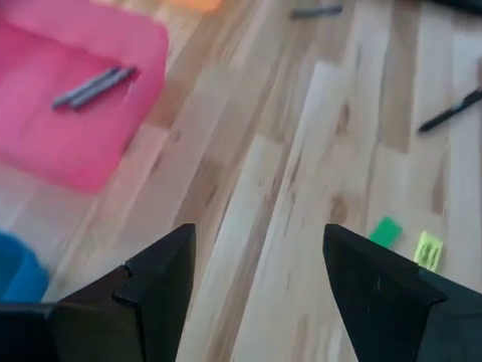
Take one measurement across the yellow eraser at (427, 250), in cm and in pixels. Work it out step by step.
Physical span ≈ 2.5 cm
Opposite edges: (416, 247), (440, 255)
Span in the image = sqrt((440 - 416)^2 + (255 - 247)^2) = 25 px
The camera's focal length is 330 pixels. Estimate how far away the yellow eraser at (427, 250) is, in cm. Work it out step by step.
Distance from the camera = focal length * physical span / span in the image = 330 * 2.5 / 25 = 33.0 cm
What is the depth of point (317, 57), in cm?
43.1
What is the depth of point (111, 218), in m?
0.31
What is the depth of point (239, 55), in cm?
41.6
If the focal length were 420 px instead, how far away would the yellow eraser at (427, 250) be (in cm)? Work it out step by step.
Distance from the camera = focal length * physical span / span in the image = 420 * 2.5 / 25 = 42.0 cm
